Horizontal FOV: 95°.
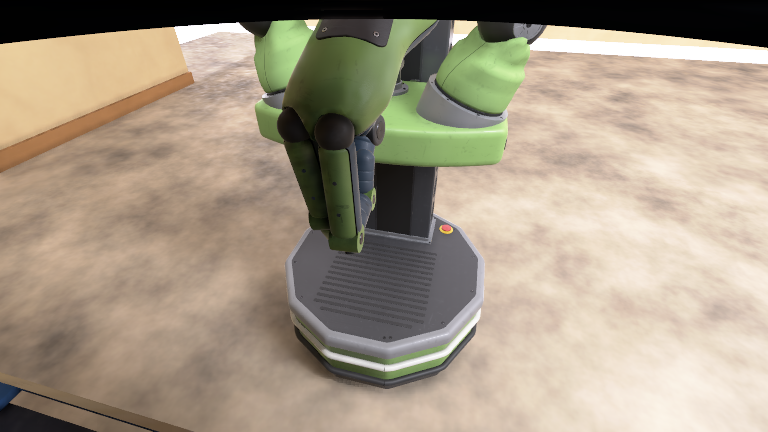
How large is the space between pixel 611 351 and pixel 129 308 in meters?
1.675

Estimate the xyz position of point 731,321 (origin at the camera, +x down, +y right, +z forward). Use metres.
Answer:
(0.373, 1.228, 1.248)

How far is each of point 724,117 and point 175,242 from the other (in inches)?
150.95

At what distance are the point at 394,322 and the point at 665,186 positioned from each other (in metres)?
1.879

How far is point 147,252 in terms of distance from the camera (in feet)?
4.962

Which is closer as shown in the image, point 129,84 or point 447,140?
point 447,140

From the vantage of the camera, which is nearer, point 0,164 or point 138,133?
point 0,164

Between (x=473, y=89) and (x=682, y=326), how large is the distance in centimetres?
123.4

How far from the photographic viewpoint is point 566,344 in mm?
1173

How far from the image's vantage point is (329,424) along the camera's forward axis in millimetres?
975

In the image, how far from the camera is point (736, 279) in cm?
140.4

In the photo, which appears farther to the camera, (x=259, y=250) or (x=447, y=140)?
(x=259, y=250)

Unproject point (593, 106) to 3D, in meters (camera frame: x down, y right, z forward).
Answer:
(-0.898, 1.718, 2.894)

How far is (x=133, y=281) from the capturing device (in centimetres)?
138.3

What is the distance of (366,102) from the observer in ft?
0.509

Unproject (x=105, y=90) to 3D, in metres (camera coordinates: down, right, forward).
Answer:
(-0.912, -2.025, 2.566)

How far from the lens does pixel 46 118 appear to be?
2233 millimetres

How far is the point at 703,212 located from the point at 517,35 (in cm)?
183.3

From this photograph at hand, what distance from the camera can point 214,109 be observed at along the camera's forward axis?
2808 mm

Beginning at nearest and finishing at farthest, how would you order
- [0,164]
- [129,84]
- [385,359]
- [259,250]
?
1. [385,359]
2. [259,250]
3. [0,164]
4. [129,84]

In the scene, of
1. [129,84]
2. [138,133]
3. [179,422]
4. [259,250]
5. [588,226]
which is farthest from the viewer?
[129,84]

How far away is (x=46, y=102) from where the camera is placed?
2220 mm

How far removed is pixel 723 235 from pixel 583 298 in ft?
2.901
